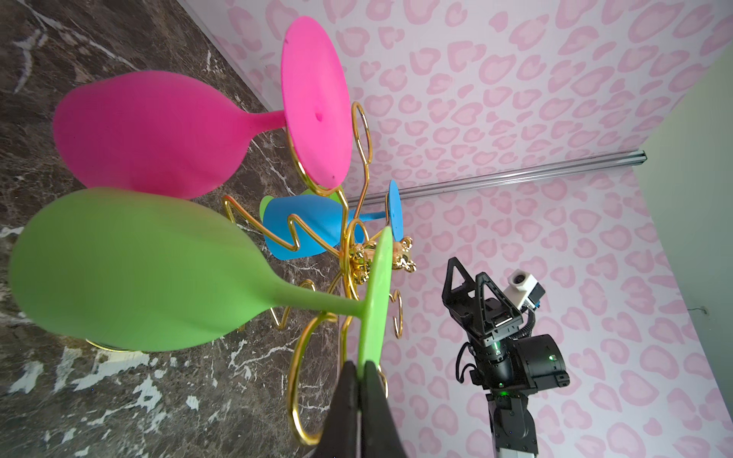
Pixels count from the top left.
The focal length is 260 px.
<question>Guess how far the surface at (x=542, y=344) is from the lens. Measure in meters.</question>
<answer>0.415</answer>
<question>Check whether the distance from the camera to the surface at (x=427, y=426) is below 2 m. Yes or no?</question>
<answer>Yes.</answer>
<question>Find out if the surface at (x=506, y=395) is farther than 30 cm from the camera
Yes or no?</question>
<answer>Yes.</answer>
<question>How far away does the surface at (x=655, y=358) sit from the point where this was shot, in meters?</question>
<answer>0.645</answer>
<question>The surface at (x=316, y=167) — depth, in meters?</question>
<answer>0.131</answer>
